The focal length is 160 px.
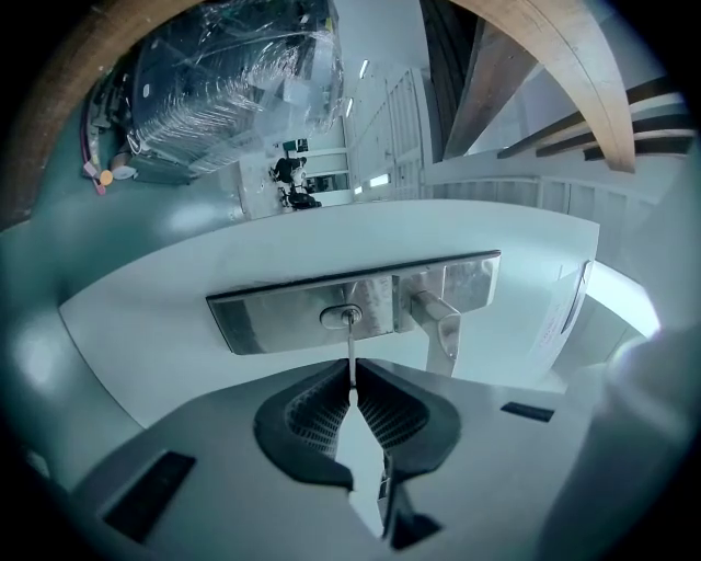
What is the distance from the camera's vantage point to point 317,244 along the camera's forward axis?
0.450 ft

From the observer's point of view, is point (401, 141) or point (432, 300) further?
point (401, 141)

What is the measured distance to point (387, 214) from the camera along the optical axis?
0.138m

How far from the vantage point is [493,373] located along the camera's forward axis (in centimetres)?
28.4

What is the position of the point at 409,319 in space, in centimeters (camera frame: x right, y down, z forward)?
(6.1, 4.2, 16.7)

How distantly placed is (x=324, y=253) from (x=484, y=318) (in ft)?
0.826

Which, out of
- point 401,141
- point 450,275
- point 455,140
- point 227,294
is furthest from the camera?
point 401,141

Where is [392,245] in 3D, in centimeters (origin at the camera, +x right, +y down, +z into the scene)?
(3.8, -3.2, 14.8)

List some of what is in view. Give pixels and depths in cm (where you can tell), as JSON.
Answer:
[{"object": "key", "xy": [352, 356]}, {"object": "steel lock plate", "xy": [262, 322], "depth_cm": 14.5}, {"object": "keyhole", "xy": [342, 318], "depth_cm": 15.3}]

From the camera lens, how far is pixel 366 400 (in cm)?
9.3

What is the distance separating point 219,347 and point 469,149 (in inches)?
79.48

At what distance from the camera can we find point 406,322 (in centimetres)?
16.7

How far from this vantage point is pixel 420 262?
0.512 feet

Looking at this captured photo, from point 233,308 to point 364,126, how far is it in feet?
13.590

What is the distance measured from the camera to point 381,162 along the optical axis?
2.823m

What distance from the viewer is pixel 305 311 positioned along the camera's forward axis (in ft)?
0.481

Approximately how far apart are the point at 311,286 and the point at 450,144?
64.74 inches

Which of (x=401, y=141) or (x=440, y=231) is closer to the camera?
(x=440, y=231)
